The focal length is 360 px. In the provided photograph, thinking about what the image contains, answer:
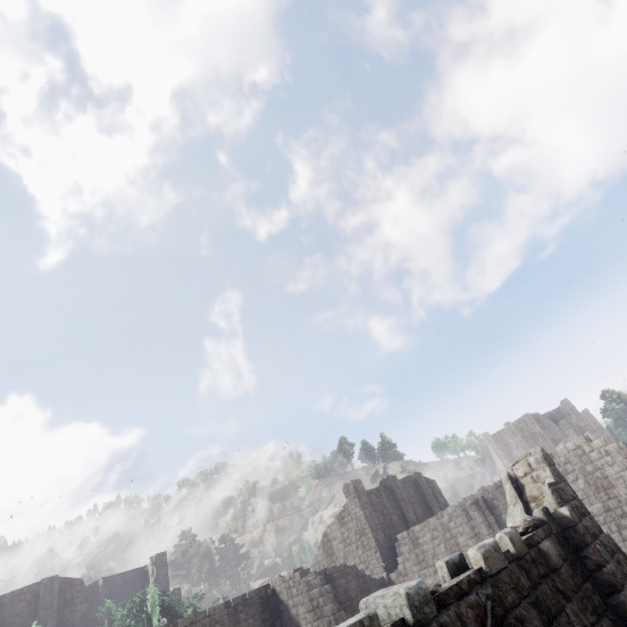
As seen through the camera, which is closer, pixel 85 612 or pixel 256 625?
pixel 256 625

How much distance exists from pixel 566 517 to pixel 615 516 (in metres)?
16.0

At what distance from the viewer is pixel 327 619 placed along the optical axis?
18.8 meters

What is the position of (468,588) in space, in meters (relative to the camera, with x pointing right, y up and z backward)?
(2.06, -3.66, -4.91)

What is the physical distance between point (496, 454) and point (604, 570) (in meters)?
79.7

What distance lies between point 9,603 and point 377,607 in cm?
4277

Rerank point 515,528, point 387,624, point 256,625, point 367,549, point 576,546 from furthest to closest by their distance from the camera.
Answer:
point 367,549 > point 256,625 > point 576,546 > point 515,528 > point 387,624

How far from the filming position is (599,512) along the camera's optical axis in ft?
61.4

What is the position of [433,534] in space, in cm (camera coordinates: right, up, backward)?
(820, -1510, -2513)

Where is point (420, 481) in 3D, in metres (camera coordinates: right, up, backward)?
(10.85, -16.94, -36.94)

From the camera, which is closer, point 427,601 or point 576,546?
point 427,601

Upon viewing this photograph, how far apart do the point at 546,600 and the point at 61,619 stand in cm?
4240

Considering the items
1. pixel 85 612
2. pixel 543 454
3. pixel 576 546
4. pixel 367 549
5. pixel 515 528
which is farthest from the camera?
pixel 85 612

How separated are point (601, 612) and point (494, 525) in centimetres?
1837

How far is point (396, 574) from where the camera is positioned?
87.7 ft

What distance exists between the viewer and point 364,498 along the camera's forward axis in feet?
101

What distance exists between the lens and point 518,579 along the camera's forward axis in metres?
5.63

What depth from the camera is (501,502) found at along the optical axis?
22322mm

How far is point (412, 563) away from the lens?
85.2ft

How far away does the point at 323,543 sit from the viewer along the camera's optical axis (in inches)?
1286

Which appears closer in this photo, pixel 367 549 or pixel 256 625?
pixel 256 625

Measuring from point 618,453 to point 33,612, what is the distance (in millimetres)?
44869

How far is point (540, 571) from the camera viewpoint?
611 cm
